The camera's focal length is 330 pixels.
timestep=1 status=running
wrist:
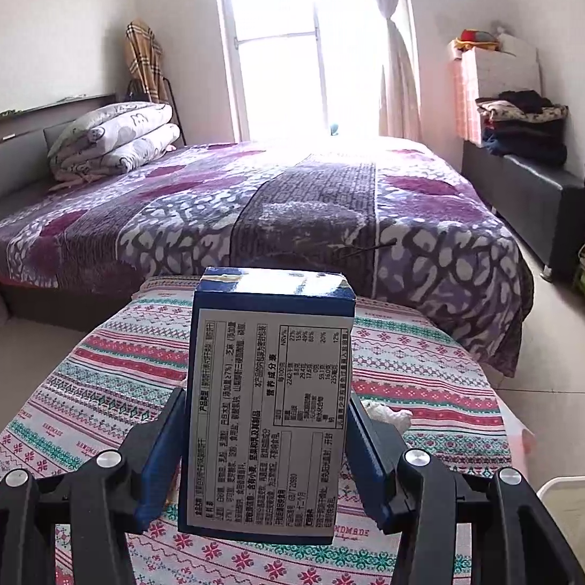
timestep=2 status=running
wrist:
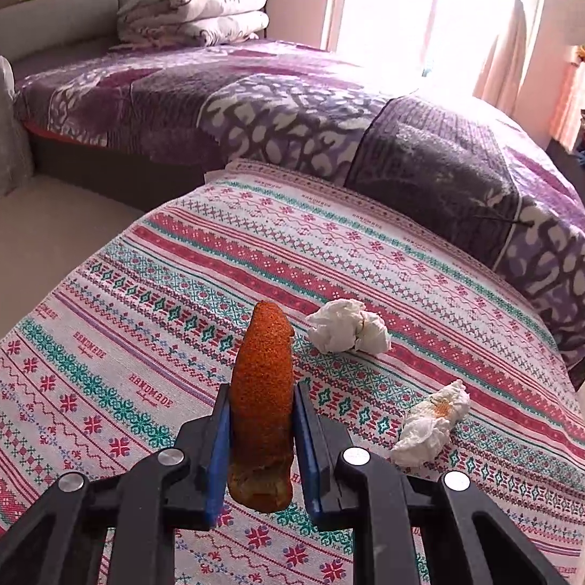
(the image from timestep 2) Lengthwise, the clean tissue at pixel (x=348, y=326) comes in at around 64 millimeters.
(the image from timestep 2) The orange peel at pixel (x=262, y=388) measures 20 millimeters across.
